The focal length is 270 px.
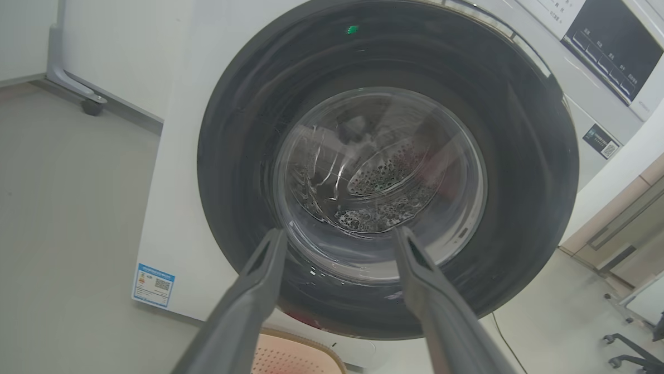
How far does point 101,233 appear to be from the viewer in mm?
621

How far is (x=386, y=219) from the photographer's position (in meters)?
0.47

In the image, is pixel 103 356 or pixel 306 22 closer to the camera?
pixel 306 22

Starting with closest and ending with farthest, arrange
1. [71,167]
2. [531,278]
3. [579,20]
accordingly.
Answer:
[579,20]
[531,278]
[71,167]

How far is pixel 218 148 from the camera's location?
1.075 ft

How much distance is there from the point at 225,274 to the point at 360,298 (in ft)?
0.76

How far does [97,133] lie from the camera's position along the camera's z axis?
2.879 feet

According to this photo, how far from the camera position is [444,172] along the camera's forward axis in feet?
1.34

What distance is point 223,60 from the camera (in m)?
0.31

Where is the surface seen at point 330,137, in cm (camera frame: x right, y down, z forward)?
(0.0, -7.0, 39.2)

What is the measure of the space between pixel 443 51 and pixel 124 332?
0.68 m

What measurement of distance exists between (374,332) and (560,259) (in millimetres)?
2945

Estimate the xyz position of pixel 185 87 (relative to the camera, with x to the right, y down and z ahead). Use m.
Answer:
(-0.174, -0.117, 0.323)

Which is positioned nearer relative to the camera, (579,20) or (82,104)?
(579,20)

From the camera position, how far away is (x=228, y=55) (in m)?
0.30

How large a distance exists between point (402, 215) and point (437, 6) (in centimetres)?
30.5

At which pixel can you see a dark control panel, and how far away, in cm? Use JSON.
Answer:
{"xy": [612, 41], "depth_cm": 25.4}

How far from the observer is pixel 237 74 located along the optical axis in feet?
0.95
